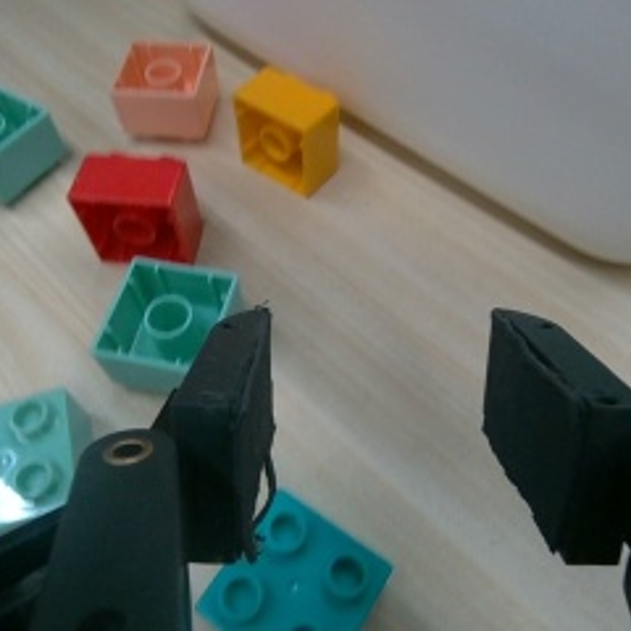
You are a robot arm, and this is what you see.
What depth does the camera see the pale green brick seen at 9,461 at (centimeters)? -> 14 centimeters
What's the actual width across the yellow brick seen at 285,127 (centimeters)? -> 4 centimeters
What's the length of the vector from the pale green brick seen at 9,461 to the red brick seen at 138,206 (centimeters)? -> 8 centimeters
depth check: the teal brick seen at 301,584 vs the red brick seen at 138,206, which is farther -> the red brick
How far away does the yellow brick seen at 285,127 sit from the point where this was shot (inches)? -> 7 inches
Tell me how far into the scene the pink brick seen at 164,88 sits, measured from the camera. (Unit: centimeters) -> 21 centimeters
